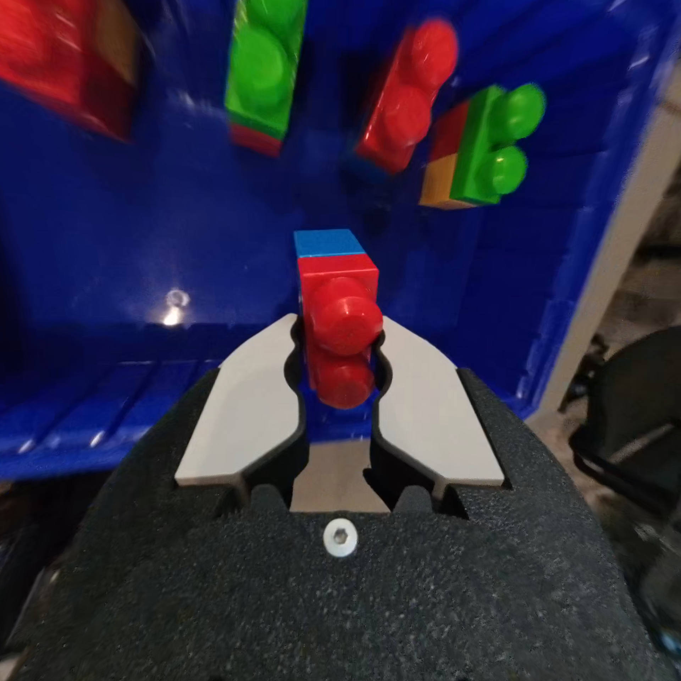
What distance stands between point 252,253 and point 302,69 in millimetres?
128

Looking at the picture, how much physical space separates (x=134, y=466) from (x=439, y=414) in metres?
0.074

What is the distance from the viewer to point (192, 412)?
77 millimetres

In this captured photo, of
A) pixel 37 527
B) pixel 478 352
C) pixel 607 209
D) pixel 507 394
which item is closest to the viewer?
pixel 37 527

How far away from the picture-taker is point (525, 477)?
6.2cm

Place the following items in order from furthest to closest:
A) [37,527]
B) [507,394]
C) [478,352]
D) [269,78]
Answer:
[478,352]
[507,394]
[37,527]
[269,78]

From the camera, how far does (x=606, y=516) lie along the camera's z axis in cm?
220.3

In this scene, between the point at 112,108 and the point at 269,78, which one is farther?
the point at 112,108

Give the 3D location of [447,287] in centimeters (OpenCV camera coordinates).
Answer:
(10.8, -5.4, 28.9)

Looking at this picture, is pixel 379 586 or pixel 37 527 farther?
pixel 37 527

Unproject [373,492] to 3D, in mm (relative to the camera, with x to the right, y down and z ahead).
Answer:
(42, 196, 367)

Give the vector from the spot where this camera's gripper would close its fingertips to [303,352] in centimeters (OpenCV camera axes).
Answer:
(-1.8, 1.6, 0.0)

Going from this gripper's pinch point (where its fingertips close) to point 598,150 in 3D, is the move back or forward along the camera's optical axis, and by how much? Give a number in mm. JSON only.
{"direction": "forward", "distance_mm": 38}

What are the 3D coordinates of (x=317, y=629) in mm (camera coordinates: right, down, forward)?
(-3, 40, 39)

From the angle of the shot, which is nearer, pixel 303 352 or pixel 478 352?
pixel 303 352

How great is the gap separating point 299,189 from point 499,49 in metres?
0.155

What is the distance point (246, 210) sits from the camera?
217mm

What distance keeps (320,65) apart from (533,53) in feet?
0.452

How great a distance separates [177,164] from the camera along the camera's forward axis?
0.196 meters

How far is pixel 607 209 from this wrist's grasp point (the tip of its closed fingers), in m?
0.197

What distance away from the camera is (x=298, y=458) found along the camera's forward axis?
0.072 m

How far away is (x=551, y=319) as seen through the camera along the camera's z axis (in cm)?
21.8

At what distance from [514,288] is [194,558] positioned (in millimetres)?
269

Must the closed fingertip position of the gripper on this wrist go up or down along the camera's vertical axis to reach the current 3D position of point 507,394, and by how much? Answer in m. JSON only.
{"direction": "down", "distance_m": 0.056}

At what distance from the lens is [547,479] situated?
6.1 cm

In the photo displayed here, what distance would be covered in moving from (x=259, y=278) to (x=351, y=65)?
16.5 centimetres

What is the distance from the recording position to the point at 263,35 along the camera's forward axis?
12.7cm
